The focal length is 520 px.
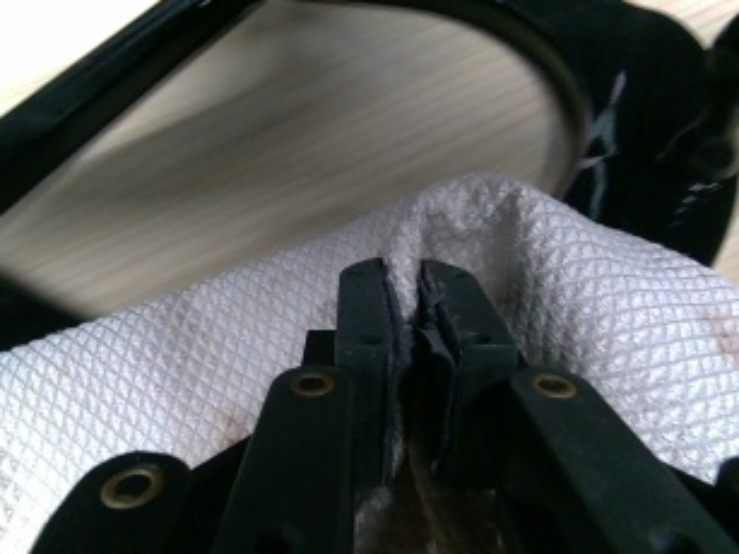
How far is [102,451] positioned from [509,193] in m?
0.098

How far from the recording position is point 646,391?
92mm

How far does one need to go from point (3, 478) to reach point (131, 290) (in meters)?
0.067

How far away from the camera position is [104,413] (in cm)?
9.6

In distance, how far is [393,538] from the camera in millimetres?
85

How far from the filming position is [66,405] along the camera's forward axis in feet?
0.316

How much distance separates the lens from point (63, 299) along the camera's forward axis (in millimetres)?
148

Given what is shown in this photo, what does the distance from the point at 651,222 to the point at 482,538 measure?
0.105m

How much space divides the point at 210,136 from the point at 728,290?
6.51 inches

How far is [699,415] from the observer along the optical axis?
0.294 ft

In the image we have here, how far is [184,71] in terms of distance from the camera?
8.74 inches

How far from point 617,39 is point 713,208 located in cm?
8.0

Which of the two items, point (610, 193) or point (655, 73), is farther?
point (655, 73)

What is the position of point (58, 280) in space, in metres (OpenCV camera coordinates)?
(-0.093, 0.001, 0.154)

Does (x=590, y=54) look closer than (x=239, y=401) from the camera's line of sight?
No

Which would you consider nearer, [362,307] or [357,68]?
[362,307]

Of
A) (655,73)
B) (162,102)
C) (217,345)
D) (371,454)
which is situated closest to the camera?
(371,454)

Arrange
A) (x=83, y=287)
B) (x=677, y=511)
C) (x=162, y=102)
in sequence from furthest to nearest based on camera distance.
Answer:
(x=162, y=102)
(x=83, y=287)
(x=677, y=511)

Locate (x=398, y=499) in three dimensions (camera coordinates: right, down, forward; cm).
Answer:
(0.5, 3.8, 8.8)

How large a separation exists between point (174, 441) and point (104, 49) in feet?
0.643

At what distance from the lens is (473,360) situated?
0.076 meters

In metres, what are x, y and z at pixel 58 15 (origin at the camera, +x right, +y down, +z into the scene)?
(-0.164, -0.138, 0.269)

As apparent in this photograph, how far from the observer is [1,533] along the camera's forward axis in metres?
0.087
